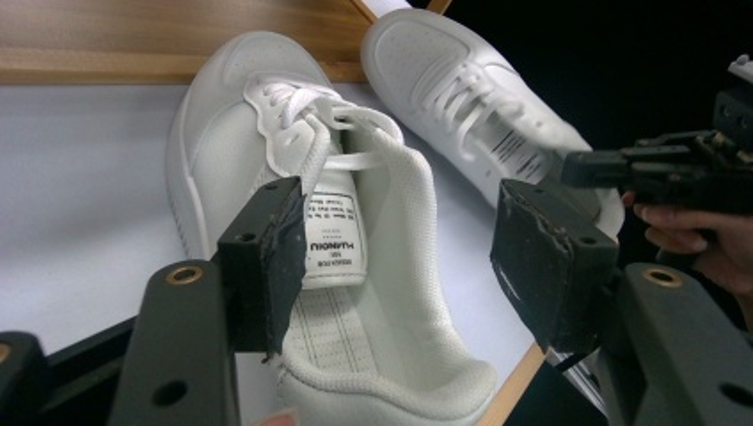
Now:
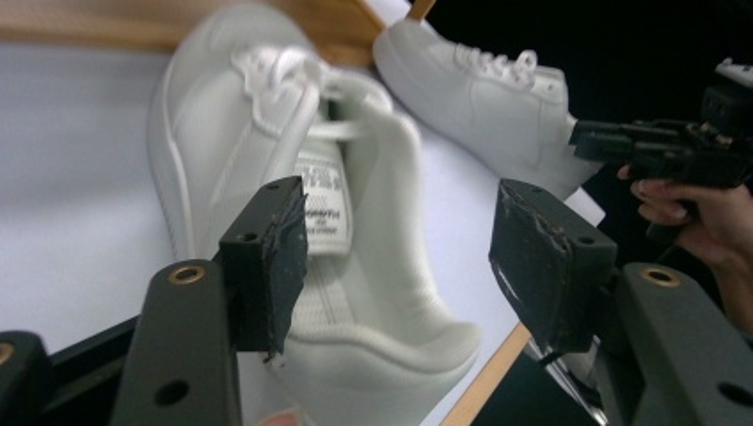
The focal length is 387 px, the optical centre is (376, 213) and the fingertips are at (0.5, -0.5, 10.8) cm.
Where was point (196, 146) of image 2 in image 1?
[213, 182]
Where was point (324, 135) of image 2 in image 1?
[336, 166]
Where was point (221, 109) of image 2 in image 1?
[236, 144]
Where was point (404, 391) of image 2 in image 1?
out of view
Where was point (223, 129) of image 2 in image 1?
[239, 165]
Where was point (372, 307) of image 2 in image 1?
[388, 336]
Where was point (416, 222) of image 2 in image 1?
[429, 252]
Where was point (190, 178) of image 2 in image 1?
[208, 212]
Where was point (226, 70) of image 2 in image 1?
[240, 105]
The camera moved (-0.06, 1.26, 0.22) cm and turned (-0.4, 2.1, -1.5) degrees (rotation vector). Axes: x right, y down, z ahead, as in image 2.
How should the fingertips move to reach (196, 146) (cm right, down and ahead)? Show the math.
Match in image 1: (213, 182)
Lens distortion: small
Corrected for the turn = (213, 182) rotated by (0.4, -2.1, 1.5) degrees = (197, 174)
Shift in y = 174 - 146 = 28 px
Pixels from centre = 174 - 213 = -39 px
Depth = (focal length * move down - pixels from centre * move ahead) / shift = (387 * 1.26 - (-39) * 0.22) / 28 = (487.62 - (-8.58)) / 28 = 496.2 / 28 = 17.7 cm
Right of the camera = (x - centre x) * depth / focal length = (196 - 376) * 17.7 / 387 = -8.2 cm
Down from the camera = (y - centre y) * depth / focal length = (146 - 213) * 17.7 / 387 = -3.1 cm
From the fingertips = (right, down, depth) - fingertips = (-8.2, -3.1, 17.7) - (0.5, -0.5, 10.8) = (-8.7, -2.6, 6.9) cm
Between the fingers? no
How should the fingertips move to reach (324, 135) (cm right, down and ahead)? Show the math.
Match in image 1: (336, 166)
Lens distortion: small
Corrected for the turn = (336, 166) rotated by (0.4, -2.1, 1.5) degrees = (323, 162)
Shift in y = 162 - 135 = 27 px
Pixels from centre = 162 - 213 = -51 px
Depth = (focal length * move down - pixels from centre * move ahead) / shift = (387 * 1.26 - (-51) * 0.22) / 27 = (487.62 - (-11.22)) / 27 = 498.84 / 27 = 18.5 cm
Right of the camera = (x - centre x) * depth / focal length = (324 - 376) * 18.5 / 387 = -2.5 cm
Down from the camera = (y - centre y) * depth / focal length = (135 - 213) * 18.5 / 387 = -3.7 cm
From the fingertips = (right, down, depth) - fingertips = (-2.5, -3.7, 18.5) - (0.5, -0.5, 10.8) = (-3.0, -3.2, 7.7) cm
Between the fingers? no
